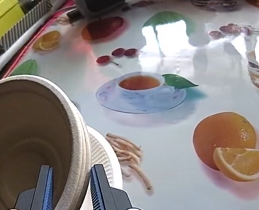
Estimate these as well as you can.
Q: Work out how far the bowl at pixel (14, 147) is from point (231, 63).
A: 26.1 cm.
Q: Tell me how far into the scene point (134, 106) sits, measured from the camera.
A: 25.2 cm.
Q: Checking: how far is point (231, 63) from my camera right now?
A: 26.2 cm.
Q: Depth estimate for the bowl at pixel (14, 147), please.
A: 16.8 cm.
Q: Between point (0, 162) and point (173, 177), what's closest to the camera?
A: Point (0, 162).
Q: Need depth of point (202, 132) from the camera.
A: 21.1 cm.
